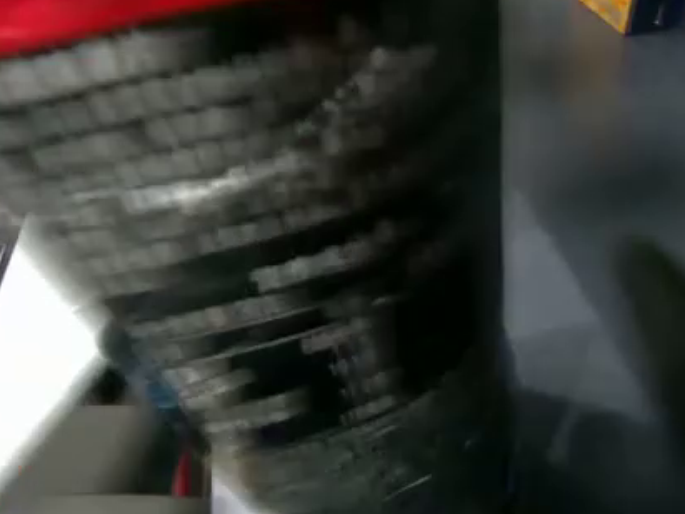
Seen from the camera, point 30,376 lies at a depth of 38.2 cm.
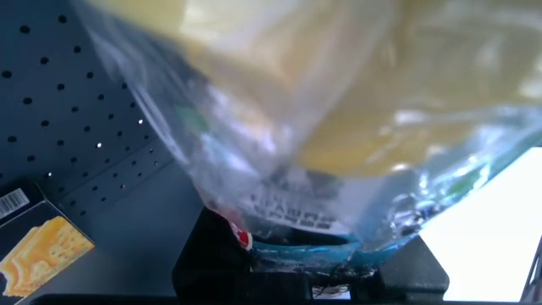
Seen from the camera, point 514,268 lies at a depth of 47.1 cm.
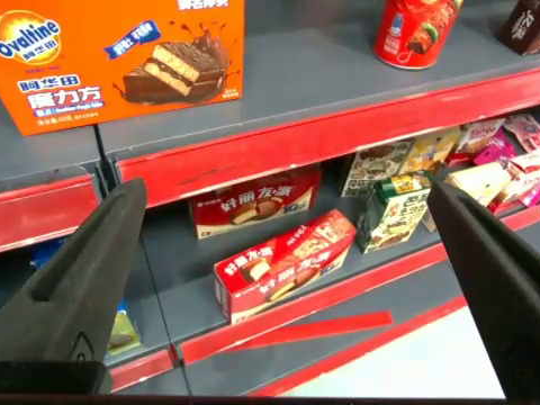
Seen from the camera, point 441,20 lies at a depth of 34.0 cm.
